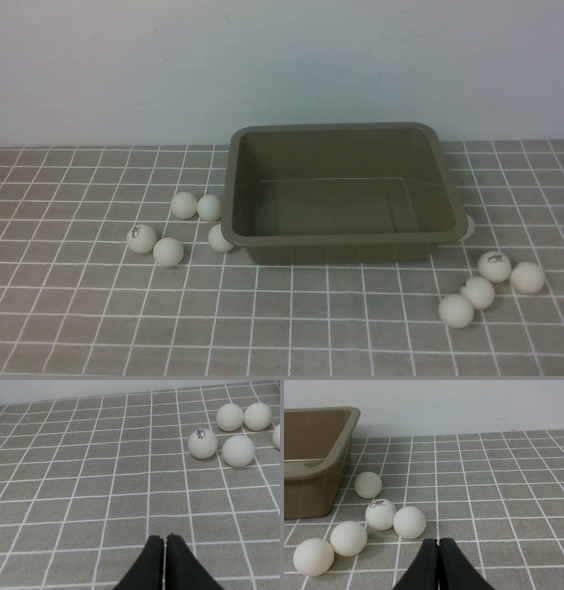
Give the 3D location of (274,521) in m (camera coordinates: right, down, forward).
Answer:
(0.140, 0.039, 0.283)

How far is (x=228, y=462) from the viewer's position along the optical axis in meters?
0.349

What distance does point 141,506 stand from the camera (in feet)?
1.045

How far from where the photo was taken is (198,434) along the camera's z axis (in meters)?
0.355

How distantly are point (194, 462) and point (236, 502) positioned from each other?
8.6 cm

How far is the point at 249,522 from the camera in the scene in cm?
28.5

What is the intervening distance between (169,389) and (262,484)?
0.307 m

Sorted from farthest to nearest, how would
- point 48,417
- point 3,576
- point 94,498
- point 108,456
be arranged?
point 48,417, point 108,456, point 94,498, point 3,576

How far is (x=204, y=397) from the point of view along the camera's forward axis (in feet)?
1.678

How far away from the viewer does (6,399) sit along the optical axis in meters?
0.568

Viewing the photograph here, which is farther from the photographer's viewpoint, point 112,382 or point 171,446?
point 112,382

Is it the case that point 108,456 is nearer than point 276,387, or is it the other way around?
point 108,456

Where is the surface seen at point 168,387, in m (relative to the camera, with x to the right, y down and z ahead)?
(0.057, -0.193, 0.550)

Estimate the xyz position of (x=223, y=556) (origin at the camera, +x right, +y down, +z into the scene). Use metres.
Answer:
(0.079, 0.068, 0.258)

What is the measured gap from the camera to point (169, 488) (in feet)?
1.104

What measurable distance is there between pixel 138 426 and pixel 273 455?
20.7 cm

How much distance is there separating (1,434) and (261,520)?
1.349 feet

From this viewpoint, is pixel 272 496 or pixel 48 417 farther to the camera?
pixel 48 417

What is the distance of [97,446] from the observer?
41.7 centimetres

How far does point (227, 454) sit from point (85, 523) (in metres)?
0.191

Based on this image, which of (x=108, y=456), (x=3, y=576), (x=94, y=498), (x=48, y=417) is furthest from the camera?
(x=48, y=417)

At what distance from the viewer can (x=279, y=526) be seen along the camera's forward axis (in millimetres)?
278

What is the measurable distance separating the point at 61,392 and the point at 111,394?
96mm
